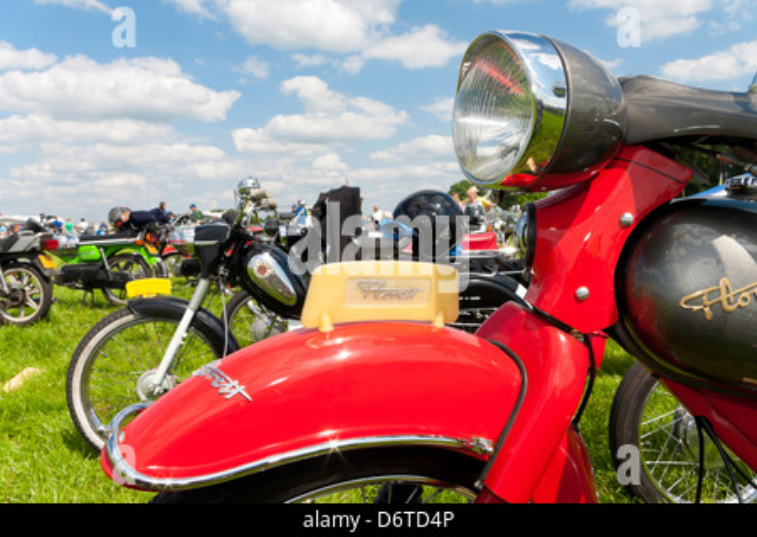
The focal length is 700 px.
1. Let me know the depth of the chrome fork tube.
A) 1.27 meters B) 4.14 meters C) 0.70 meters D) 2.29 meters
D) 2.29 meters
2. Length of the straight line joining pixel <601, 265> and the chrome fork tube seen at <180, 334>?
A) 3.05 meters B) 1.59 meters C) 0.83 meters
B) 1.59 meters
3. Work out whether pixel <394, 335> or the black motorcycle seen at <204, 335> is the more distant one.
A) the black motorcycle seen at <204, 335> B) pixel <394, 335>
A) the black motorcycle seen at <204, 335>
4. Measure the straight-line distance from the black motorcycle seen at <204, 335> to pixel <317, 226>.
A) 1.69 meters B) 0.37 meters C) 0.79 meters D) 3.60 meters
C) 0.79 meters
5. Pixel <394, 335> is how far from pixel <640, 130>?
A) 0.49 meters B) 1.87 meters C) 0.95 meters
A) 0.49 meters
